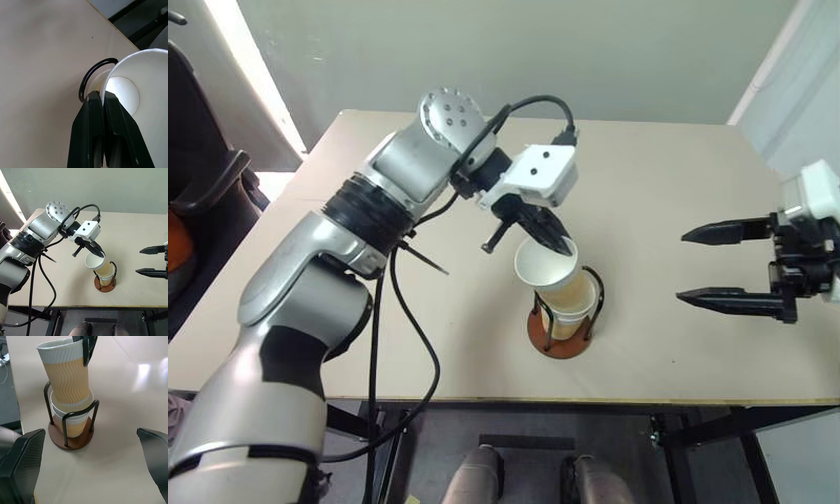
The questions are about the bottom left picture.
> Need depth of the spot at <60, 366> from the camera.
About 16.5 cm.
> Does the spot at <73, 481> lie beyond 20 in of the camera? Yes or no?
no
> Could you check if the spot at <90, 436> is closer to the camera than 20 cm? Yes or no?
no
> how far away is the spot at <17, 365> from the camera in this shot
Around 41.7 cm.
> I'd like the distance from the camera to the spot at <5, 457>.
That's 6.2 cm.
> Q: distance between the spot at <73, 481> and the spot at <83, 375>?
Roughly 19.8 cm.
